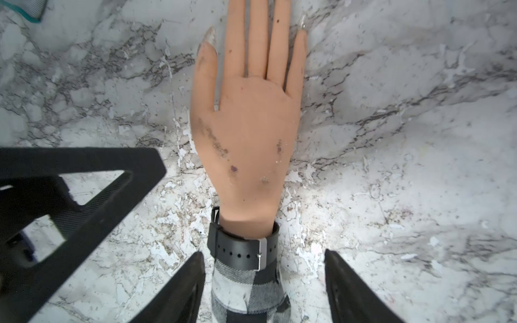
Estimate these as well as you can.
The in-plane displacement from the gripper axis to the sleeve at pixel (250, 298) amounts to 0.7 centimetres to the left and 5.7 centimetres down.
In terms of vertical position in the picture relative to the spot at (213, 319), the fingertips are further up.
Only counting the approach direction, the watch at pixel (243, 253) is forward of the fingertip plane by 2.7 centimetres.
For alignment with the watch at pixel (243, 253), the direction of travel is left.
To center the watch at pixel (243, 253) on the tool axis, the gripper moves 1.3 centimetres to the left and 2.7 centimetres down.
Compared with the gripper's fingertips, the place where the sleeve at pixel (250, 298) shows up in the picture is lower.
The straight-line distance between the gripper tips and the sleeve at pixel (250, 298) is 5.9 centimetres.
